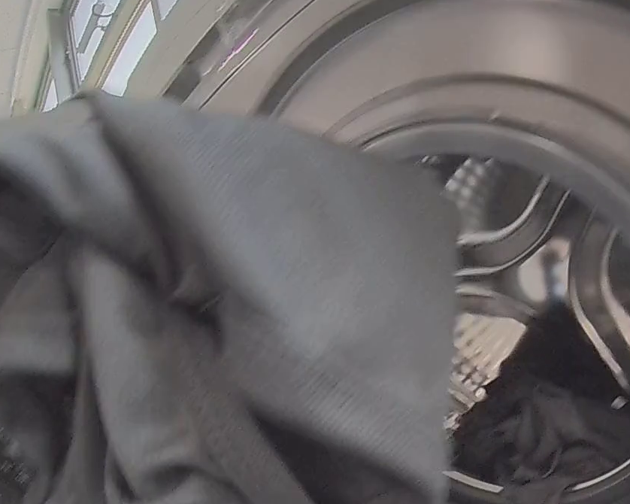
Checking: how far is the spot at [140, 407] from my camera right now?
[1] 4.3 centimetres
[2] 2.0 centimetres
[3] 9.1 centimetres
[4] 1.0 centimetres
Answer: 3
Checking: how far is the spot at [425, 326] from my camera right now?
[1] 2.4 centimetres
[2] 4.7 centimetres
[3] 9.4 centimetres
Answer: 3
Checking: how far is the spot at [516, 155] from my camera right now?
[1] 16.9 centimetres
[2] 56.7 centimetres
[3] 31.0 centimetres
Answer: 1
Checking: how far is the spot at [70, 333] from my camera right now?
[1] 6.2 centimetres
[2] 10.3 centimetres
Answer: 2
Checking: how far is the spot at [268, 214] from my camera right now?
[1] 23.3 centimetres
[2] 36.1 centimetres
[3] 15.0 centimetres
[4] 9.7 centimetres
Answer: 4
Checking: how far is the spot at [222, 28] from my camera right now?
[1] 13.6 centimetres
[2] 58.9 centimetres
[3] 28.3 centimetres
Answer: 3
